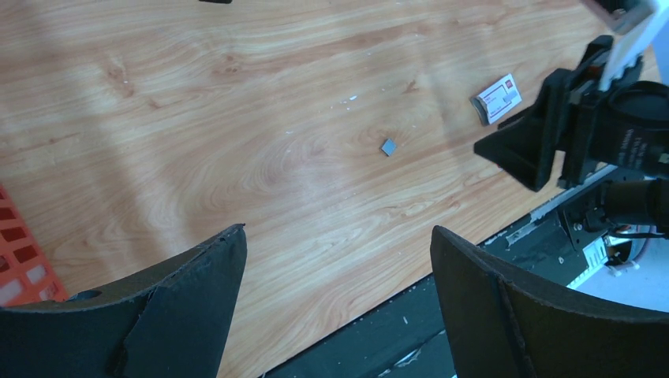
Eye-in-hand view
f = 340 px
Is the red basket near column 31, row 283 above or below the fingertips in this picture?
below
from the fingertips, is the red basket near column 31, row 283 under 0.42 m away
yes
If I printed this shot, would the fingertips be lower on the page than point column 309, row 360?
no
